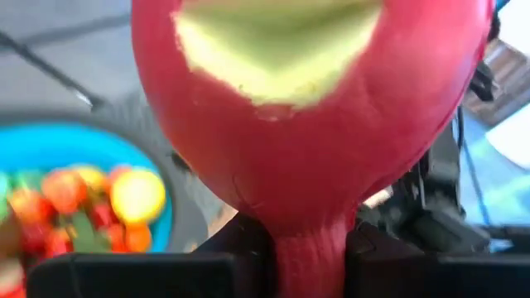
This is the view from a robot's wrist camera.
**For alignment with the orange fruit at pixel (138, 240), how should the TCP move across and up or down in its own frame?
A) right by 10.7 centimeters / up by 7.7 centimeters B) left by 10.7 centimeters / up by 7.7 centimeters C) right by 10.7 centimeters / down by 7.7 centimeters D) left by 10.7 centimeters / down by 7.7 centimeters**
D) left by 10.7 centimeters / down by 7.7 centimeters

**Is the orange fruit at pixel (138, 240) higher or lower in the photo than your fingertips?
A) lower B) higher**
A) lower

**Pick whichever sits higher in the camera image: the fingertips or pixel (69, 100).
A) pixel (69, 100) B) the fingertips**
A) pixel (69, 100)

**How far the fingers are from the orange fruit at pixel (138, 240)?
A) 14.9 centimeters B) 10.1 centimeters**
A) 14.9 centimeters

